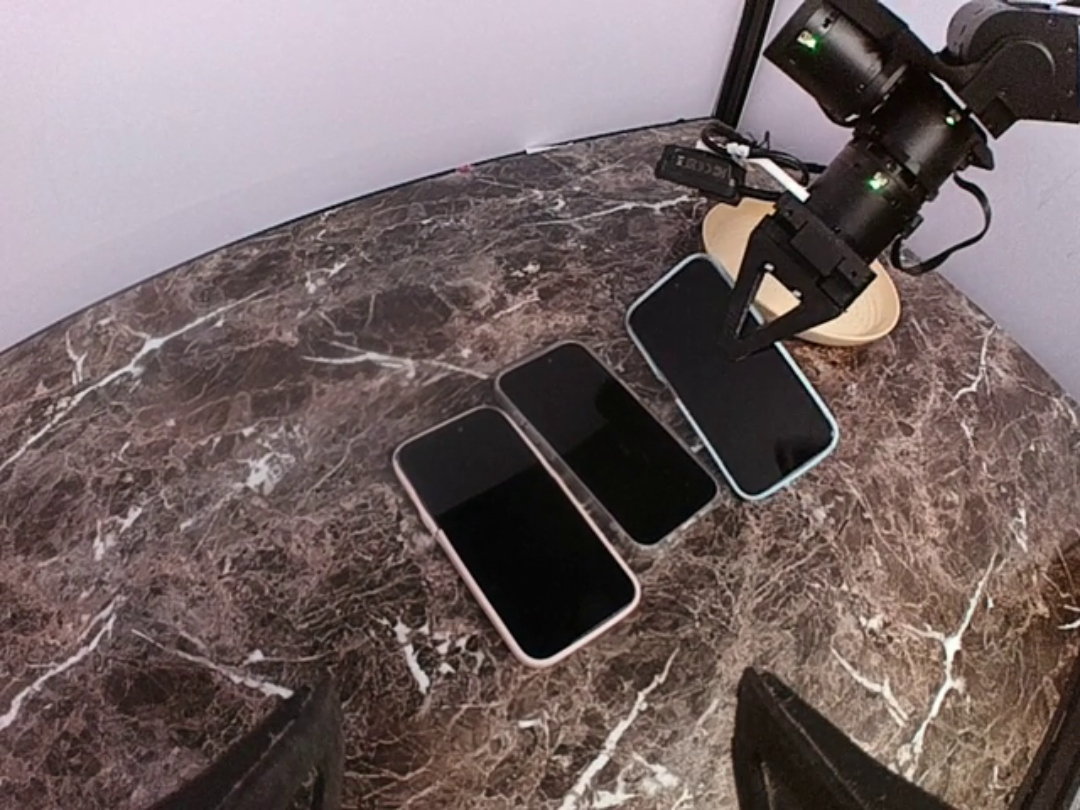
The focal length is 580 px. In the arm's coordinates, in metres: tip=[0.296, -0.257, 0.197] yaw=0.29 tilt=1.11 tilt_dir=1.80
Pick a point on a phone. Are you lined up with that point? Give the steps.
Phone: pixel (549, 581)
Spot straight below the gripper: (496, 775)
Offset right in the image ≈ 0.025 m
Offset up in the image ≈ 0.099 m
Image right, in the arm's axes = (cos(yaw), sin(yaw)) = (cos(0.29), sin(0.29)) = (0.958, 0.286)
Image up, in the arm's axes = (-sin(yaw), cos(yaw)) = (-0.286, 0.958)
Move = offset right × image right + offset up × image up = 0.025 × (0.958, 0.286) + 0.099 × (-0.286, 0.958) = (-0.004, 0.102) m
Target = tip + move = (0.296, -0.257) + (-0.004, 0.102) = (0.292, -0.155) m
Length of the move = √((-0.004)² + 0.102²) = 0.102 m
Lined up (within 0.02 m)? 0.102 ≥ 0.02, so no
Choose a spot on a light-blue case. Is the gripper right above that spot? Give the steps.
Light-blue case: pixel (748, 496)
Spot straight below the gripper: (496, 775)
Offset right in the image ≈ 0.149 m
Offset up in the image ≈ 0.152 m
Image right, in the arm's axes = (cos(yaw), sin(yaw)) = (cos(0.29), sin(0.29)) = (0.958, 0.286)
Image up, in the arm's axes = (-sin(yaw), cos(yaw)) = (-0.286, 0.958)
Move = offset right × image right + offset up × image up = 0.149 × (0.958, 0.286) + 0.152 × (-0.286, 0.958) = (0.099, 0.188) m
Target = tip + move = (0.296, -0.257) + (0.099, 0.188) = (0.395, -0.069) m
Length of the move = √(0.099² + 0.188²) = 0.212 m
Lined up (within 0.02 m)? 0.212 ≥ 0.02, so no
